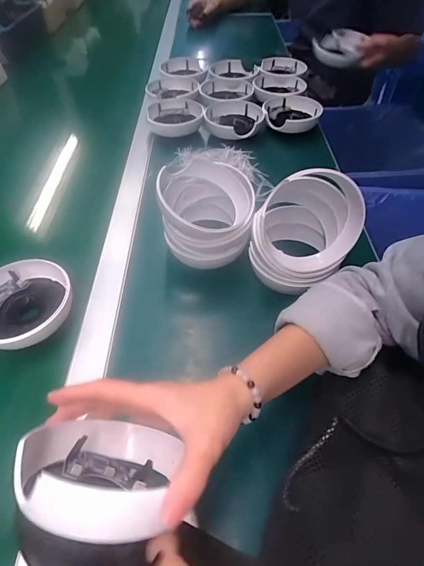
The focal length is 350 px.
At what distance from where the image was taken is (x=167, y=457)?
0.905ft

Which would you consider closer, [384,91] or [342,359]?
[342,359]

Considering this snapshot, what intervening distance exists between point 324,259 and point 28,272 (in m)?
0.374

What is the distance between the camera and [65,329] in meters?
1.041

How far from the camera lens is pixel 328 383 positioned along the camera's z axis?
336 mm

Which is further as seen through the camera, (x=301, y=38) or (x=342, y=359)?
(x=301, y=38)

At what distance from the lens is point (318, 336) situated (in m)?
0.302

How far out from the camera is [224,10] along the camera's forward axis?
3.886ft

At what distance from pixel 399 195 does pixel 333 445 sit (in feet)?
2.433

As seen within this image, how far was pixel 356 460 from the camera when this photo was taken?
275 mm

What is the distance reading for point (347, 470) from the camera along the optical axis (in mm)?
268

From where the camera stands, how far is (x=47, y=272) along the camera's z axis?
44.7 cm

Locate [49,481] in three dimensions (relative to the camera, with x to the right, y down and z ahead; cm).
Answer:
(-8.5, 10.4, 18.2)

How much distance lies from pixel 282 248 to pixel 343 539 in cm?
36.8

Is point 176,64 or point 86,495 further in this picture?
point 176,64

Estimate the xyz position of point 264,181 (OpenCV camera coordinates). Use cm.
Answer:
(9.1, -17.6, 60.1)

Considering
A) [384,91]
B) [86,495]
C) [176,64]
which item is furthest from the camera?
[384,91]

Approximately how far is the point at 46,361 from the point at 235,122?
0.791m

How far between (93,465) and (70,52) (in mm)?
1607

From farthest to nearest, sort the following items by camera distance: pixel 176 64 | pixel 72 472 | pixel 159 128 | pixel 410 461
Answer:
pixel 176 64
pixel 159 128
pixel 410 461
pixel 72 472

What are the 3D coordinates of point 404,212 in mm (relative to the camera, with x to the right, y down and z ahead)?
(461, -169, 826)

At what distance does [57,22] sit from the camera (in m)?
1.247

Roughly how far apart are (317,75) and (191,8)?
47.6cm
